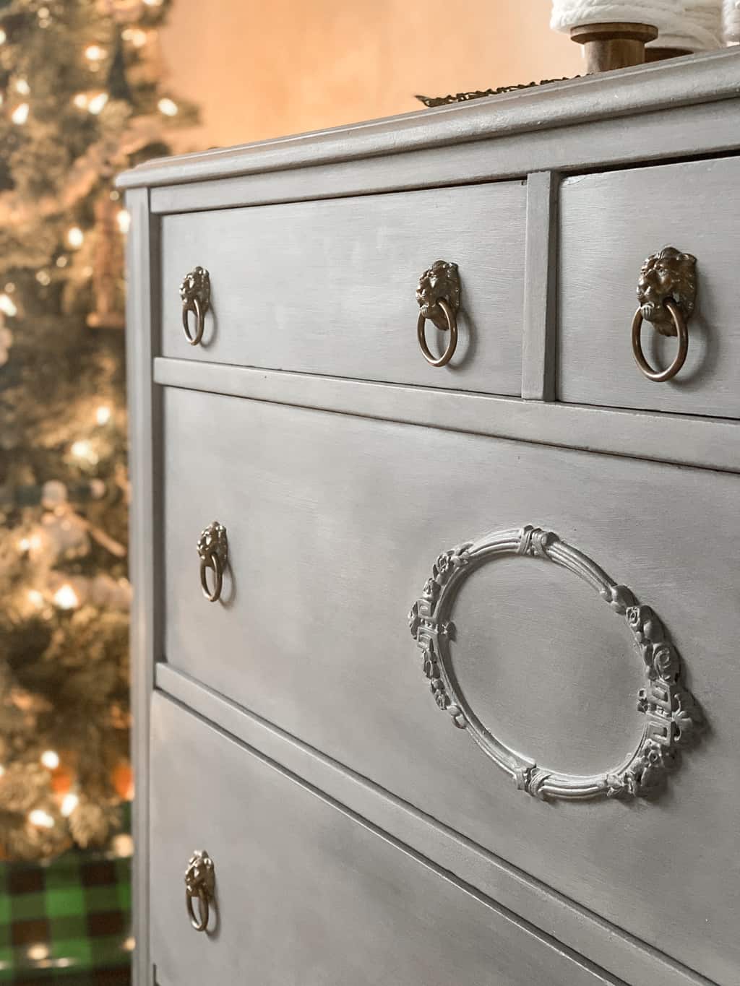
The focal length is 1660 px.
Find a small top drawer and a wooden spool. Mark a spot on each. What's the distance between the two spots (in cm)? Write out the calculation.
Small top drawer: pixel (356, 285), depth ≈ 117.5 cm
Wooden spool: pixel (613, 45), depth ≈ 114.3 cm
Difference across the image ≈ 24.0 cm
Depth difference = 117.5 - 114.3 = 3.2 cm
Total distance = sqrt(difference across the image^2 + depth difference^2) = sqrt(24.0^2 + 3.2^2) = 24.2 cm
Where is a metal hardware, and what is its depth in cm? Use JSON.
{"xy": [665, 305], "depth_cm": 93.6}
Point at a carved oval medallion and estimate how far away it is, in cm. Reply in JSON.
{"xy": [647, 638], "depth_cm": 96.0}
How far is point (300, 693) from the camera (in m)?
1.284
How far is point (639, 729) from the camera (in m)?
0.981
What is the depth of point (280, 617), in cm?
130.4
